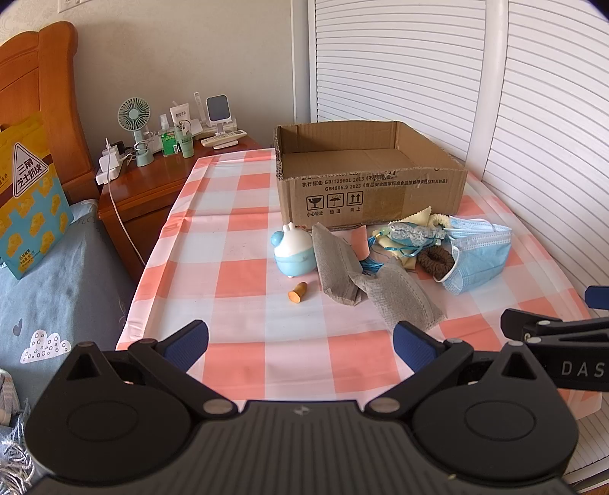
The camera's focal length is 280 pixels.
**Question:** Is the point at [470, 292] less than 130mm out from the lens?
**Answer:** no

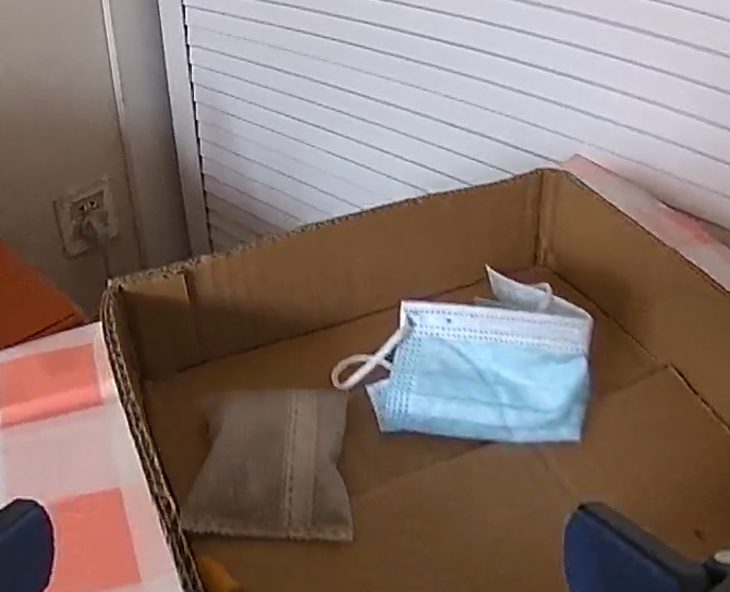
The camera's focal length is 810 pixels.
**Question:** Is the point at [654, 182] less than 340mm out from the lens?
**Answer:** no

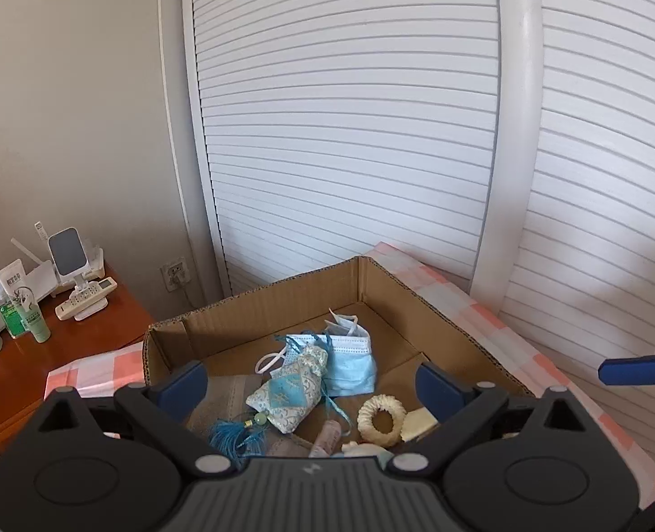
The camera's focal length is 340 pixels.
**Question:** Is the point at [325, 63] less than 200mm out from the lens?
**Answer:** no

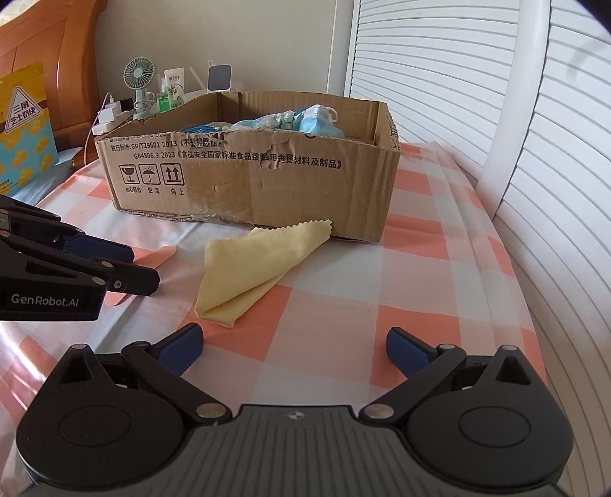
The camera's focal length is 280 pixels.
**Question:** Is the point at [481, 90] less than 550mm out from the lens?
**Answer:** yes

